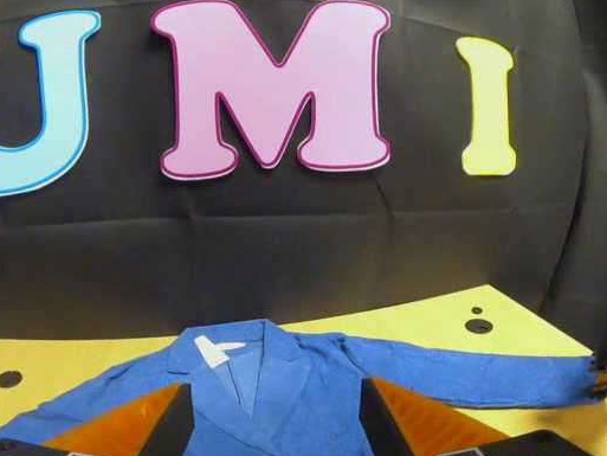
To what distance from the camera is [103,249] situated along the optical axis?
54.7 centimetres

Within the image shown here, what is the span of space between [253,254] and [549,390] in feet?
1.764

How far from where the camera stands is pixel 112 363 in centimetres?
54.4

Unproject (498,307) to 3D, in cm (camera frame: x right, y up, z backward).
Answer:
(40.0, -18.1, -68.3)

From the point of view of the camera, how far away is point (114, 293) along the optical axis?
57.6 centimetres

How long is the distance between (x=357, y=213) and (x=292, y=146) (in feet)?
0.562

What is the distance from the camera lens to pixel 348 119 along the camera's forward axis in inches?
22.49

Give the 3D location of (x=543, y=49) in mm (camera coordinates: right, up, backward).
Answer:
(562, 455, -645)

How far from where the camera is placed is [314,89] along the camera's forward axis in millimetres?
543

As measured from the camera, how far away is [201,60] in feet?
1.602

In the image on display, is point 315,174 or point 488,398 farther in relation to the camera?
point 315,174

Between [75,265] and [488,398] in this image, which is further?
[75,265]

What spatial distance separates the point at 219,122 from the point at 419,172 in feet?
1.163

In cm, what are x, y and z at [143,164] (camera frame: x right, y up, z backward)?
(-23.8, 10.9, -52.3)

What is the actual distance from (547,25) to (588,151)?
37.1cm

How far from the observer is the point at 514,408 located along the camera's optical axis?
404mm

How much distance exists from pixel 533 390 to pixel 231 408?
42.9 centimetres

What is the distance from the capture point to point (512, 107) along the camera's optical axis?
0.663m

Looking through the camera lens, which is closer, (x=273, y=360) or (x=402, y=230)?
(x=273, y=360)

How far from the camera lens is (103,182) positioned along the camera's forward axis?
514mm

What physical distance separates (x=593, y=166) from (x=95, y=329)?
1204mm
